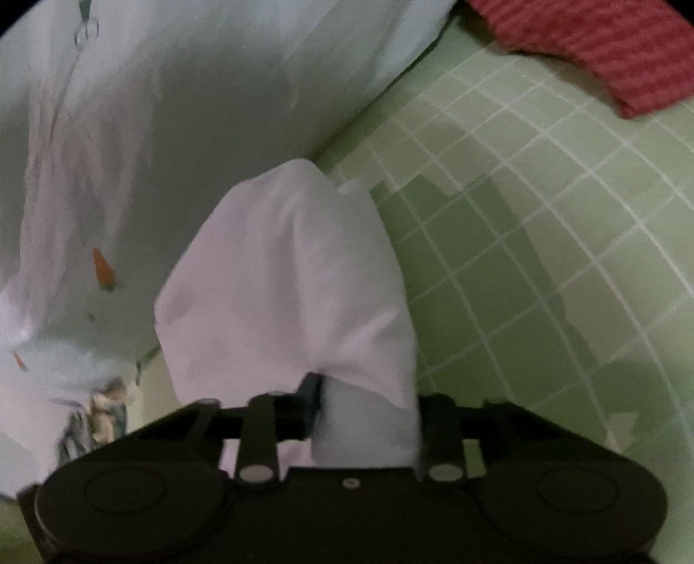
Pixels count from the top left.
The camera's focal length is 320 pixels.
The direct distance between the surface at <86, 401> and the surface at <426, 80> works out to 924 mm.
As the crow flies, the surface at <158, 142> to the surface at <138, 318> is 277 mm.
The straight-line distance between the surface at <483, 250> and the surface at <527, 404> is 105 mm.
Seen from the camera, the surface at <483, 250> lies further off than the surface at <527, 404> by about 48 mm.
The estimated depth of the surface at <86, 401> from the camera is 560 mm.
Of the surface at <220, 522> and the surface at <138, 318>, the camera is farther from the surface at <138, 318>.
